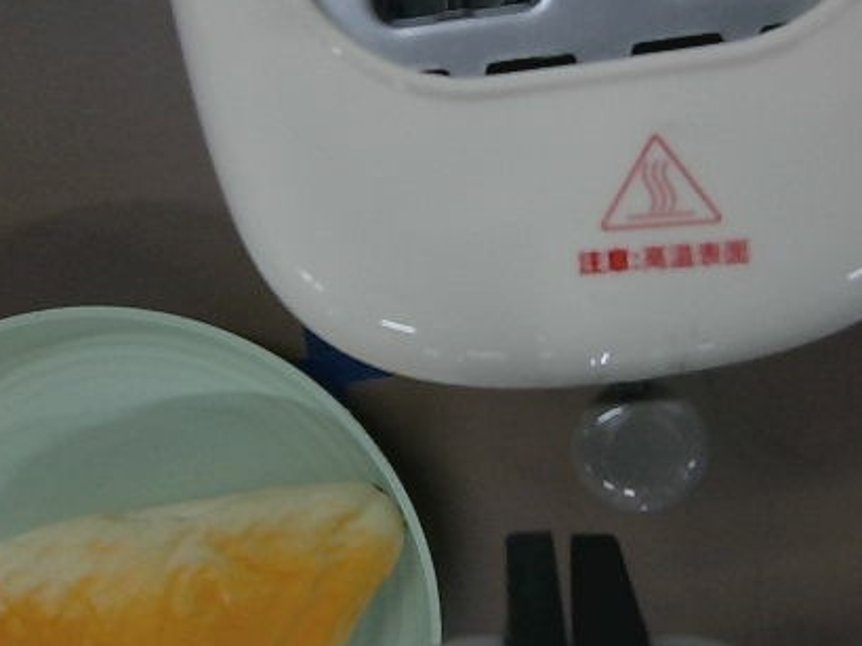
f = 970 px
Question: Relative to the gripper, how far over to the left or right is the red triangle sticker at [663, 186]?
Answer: right 14mm

